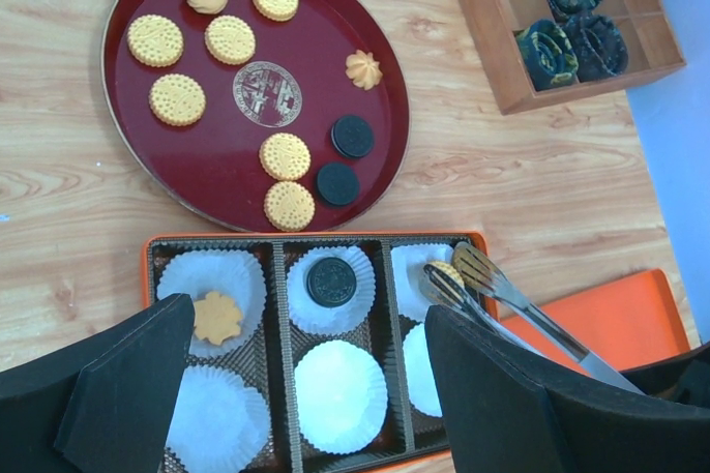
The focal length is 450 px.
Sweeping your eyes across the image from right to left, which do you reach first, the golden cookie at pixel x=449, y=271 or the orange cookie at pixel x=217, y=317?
The golden cookie.

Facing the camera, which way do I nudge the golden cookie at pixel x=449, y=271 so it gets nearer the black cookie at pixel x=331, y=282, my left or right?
Right.

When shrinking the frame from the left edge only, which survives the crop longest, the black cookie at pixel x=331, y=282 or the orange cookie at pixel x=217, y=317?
The black cookie.

